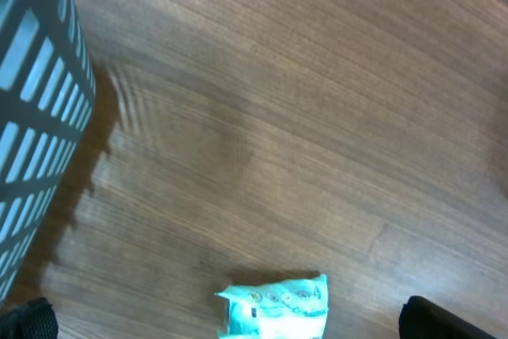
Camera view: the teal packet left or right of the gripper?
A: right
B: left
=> A
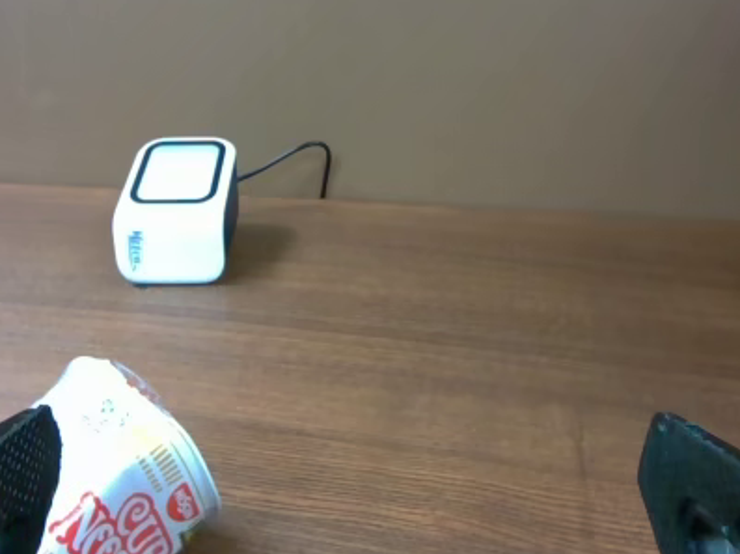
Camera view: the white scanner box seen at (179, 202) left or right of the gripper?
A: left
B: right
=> A
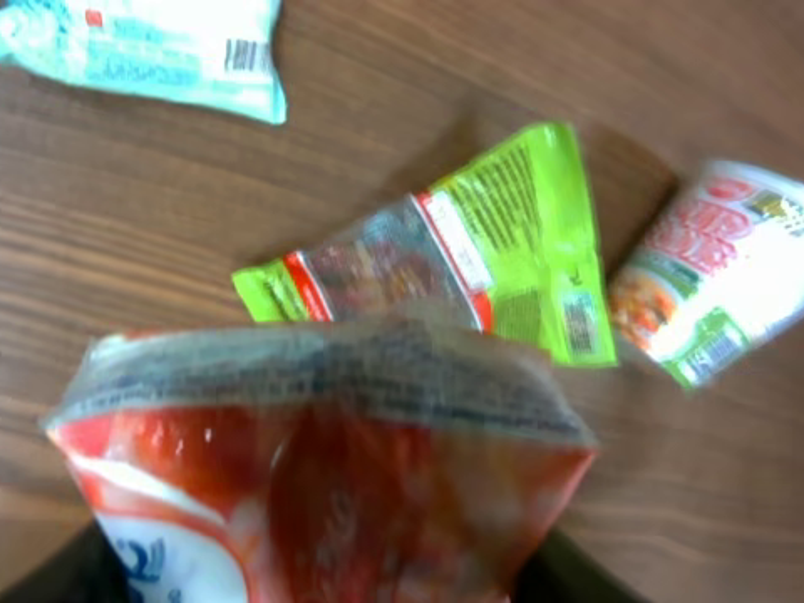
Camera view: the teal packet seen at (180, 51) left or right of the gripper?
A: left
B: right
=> A
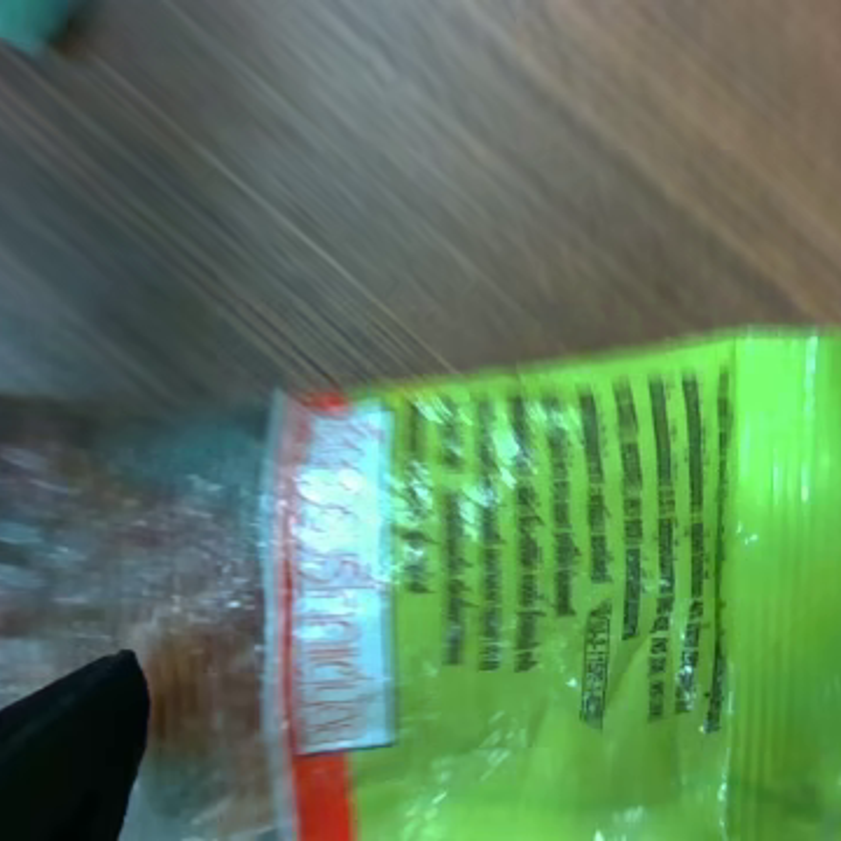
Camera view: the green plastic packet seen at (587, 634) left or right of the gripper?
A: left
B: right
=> B
